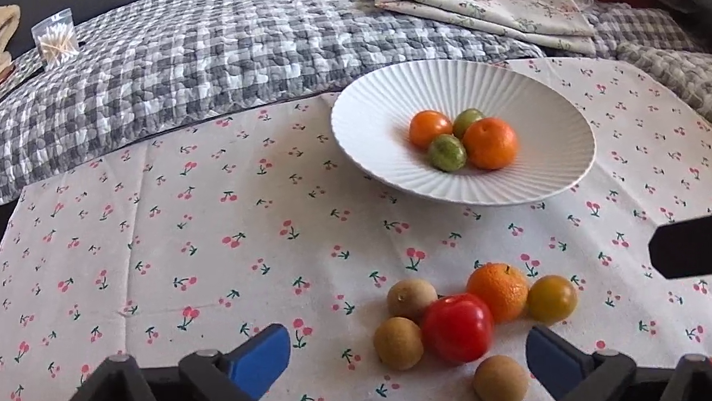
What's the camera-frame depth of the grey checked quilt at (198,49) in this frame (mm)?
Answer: The camera is 372 mm from the grey checked quilt at (198,49).
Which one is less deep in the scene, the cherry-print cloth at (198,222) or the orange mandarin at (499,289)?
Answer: The orange mandarin, I think.
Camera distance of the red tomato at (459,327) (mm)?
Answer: I'd estimate 202 mm.
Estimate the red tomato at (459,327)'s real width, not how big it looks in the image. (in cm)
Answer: I'd estimate 3.8 cm.
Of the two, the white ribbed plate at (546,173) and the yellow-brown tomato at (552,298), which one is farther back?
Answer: The white ribbed plate lies farther out.
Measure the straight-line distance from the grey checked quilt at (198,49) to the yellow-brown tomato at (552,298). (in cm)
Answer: roughly 42.6 cm
